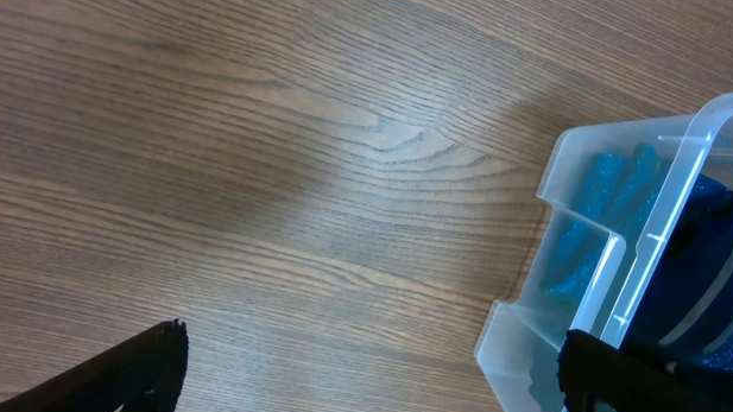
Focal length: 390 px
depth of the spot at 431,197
32.5 cm.

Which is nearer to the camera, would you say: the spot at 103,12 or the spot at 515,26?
The spot at 103,12.

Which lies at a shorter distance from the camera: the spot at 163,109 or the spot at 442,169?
The spot at 163,109.

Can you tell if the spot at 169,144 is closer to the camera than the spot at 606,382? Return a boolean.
False

